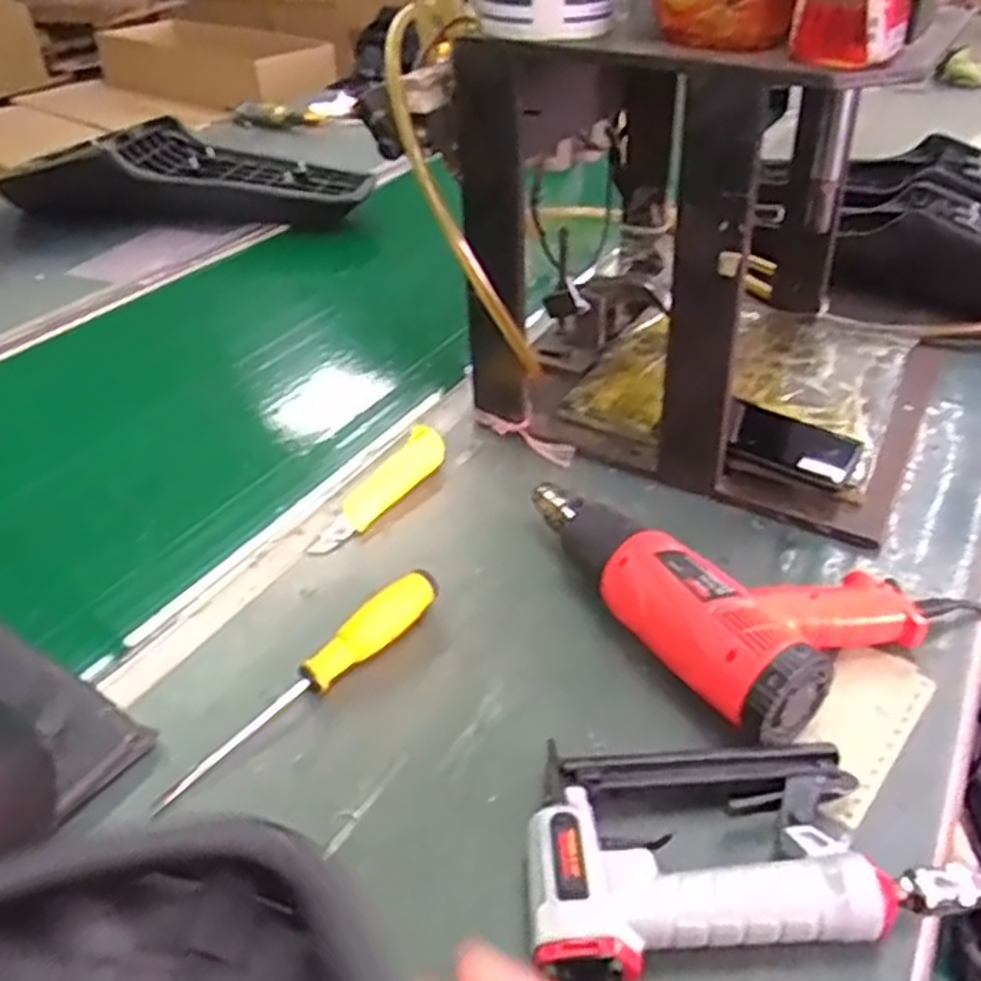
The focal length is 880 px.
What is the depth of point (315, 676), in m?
0.597
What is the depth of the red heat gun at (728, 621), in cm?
68.2
